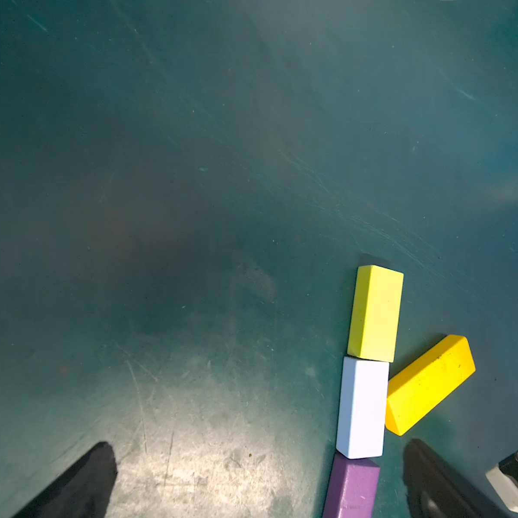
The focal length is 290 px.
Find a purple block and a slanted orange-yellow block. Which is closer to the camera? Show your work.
Purple block: at (354, 477), depth ≈ 18.7 cm
Slanted orange-yellow block: at (437, 373), depth ≈ 21.9 cm
Comparison: 18.7 < 21.9
Answer: purple block
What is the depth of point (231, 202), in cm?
17.5
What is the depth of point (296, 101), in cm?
19.2
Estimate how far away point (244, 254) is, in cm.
17.7
